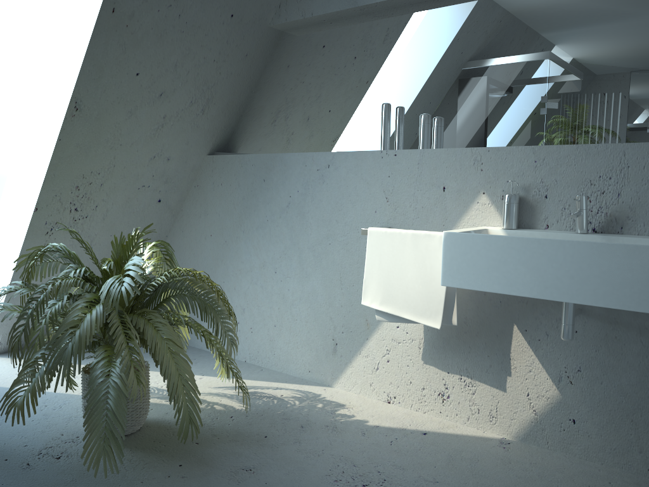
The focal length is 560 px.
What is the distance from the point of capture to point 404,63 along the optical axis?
270 cm

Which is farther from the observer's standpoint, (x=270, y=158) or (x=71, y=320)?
(x=270, y=158)

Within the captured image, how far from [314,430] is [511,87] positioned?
1.70 m

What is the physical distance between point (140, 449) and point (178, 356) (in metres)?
0.45

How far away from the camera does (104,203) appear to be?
10.4ft

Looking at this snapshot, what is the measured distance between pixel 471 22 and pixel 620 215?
3.49ft

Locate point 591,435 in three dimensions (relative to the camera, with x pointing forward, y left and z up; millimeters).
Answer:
(2184, -1035, -745)

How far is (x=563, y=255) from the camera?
5.97 feet

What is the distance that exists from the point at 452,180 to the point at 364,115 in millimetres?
651

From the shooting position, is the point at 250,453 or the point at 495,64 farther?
the point at 495,64

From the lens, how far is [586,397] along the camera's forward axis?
2.18 metres

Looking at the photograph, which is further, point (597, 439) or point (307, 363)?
point (307, 363)

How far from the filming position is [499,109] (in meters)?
2.43

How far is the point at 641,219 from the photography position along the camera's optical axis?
2.03m

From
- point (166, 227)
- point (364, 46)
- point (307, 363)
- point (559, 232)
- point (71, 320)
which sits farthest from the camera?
point (166, 227)

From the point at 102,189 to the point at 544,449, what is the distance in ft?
8.30

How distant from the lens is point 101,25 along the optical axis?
96.3 inches

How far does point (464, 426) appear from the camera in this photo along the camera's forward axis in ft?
8.19

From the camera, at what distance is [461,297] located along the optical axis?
2475mm

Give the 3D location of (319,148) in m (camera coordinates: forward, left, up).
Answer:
(3.05, 0.03, 0.51)

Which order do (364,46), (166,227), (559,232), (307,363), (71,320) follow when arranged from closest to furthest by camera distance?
(71,320)
(559,232)
(364,46)
(307,363)
(166,227)

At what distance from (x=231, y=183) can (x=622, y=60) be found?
82.1 inches

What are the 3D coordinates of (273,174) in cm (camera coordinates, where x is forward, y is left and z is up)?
(311, 28, 38)
